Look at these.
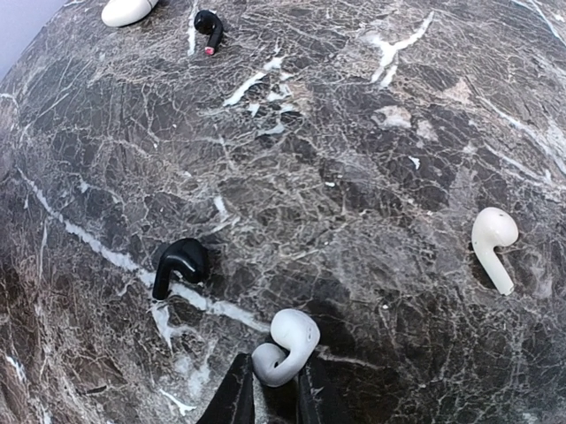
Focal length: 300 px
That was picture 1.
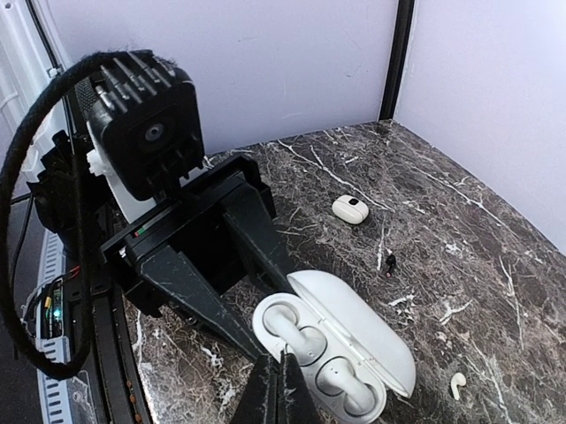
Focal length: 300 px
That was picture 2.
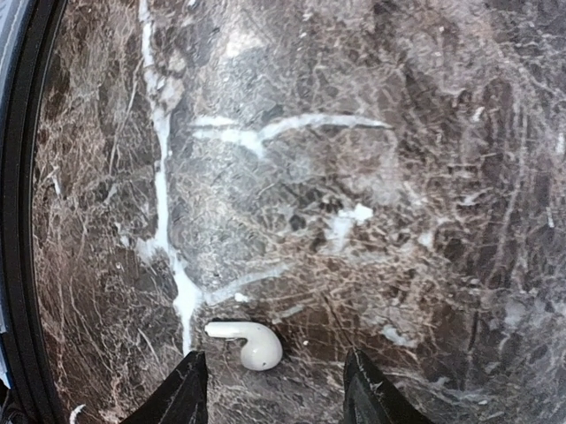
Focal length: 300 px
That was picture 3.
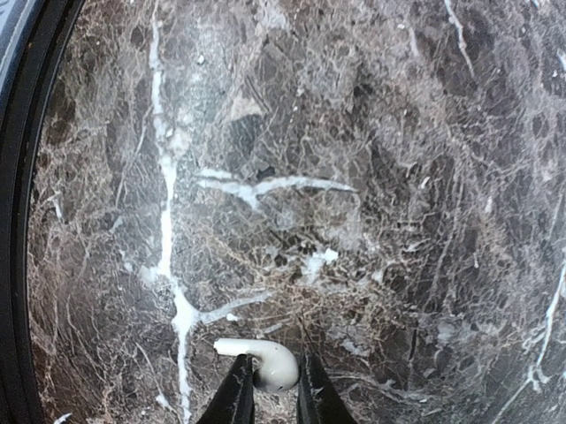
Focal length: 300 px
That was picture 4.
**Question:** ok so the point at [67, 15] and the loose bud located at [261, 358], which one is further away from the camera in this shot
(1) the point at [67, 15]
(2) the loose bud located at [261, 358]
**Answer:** (1)

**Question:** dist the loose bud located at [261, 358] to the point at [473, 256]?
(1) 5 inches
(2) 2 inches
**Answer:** (1)

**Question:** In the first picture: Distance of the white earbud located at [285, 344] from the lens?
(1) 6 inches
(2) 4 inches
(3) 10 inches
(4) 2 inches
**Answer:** (2)

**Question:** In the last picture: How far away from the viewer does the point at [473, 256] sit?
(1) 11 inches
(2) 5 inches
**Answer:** (2)

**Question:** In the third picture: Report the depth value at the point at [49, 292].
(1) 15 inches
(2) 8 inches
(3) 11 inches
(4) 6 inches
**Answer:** (4)

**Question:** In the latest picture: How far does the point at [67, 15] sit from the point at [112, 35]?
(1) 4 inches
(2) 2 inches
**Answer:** (2)

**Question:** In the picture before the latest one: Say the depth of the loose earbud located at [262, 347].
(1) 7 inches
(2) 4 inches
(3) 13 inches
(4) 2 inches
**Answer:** (2)

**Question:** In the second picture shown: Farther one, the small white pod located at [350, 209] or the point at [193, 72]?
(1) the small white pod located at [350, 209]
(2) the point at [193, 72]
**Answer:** (2)

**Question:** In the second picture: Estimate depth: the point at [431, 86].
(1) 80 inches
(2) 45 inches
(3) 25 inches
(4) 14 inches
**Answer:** (3)

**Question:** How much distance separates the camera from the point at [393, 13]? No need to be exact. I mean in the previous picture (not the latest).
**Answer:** 4 inches

